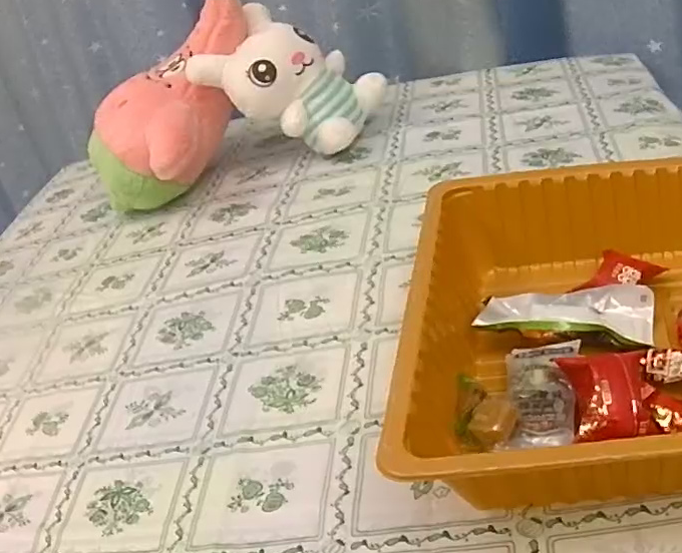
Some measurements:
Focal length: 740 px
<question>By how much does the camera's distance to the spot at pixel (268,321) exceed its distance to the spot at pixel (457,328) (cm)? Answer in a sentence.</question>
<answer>From the viewpoint, the spot at pixel (268,321) is farther than the spot at pixel (457,328) by approximately 11.0 cm.</answer>
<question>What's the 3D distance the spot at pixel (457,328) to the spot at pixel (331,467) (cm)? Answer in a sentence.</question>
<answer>Going straight from the spot at pixel (457,328) to the spot at pixel (331,467) covers 11.5 cm.</answer>
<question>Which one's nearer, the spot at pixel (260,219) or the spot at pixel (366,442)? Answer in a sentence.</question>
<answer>When the spot at pixel (260,219) and the spot at pixel (366,442) are compared by distance to the camera, the closer is the spot at pixel (366,442).</answer>
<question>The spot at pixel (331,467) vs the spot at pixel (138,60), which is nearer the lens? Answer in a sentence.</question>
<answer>Looking at the spot at pixel (331,467) and the spot at pixel (138,60), what sits nearer the lens is the spot at pixel (331,467).</answer>
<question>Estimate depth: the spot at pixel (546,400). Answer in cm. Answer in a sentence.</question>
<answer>From where the picture was taken, the spot at pixel (546,400) is about 38.7 cm away.</answer>
